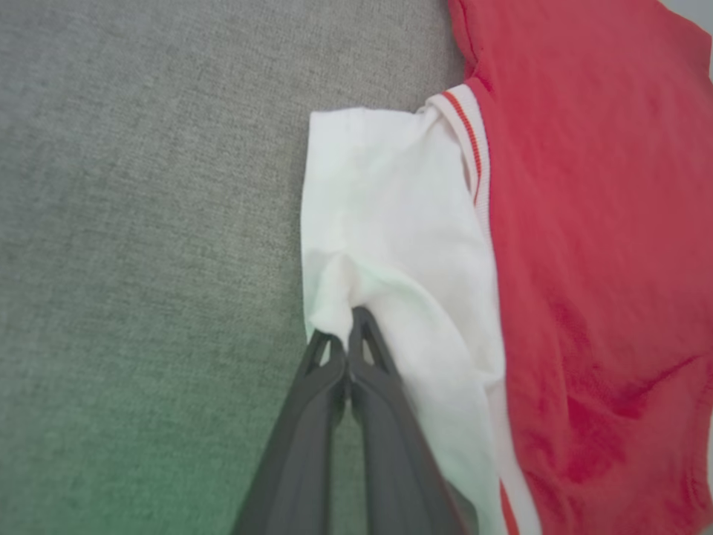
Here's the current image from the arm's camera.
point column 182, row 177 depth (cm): 10.6
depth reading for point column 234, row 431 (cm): 10.0
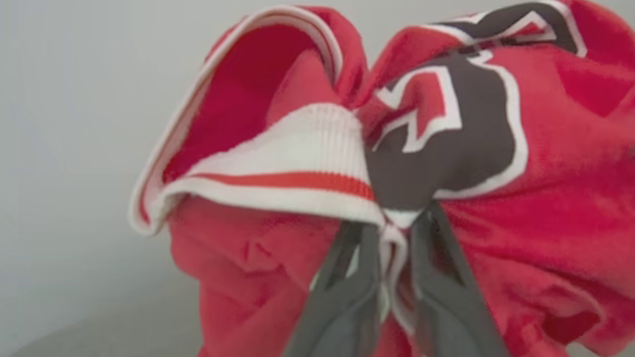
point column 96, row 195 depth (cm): 54.8
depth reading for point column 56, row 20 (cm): 41.3
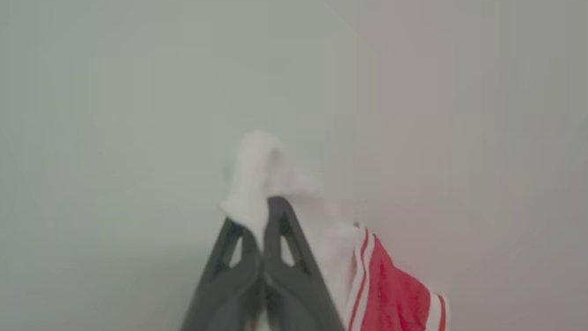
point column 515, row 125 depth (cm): 24.8
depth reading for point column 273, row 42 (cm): 21.3
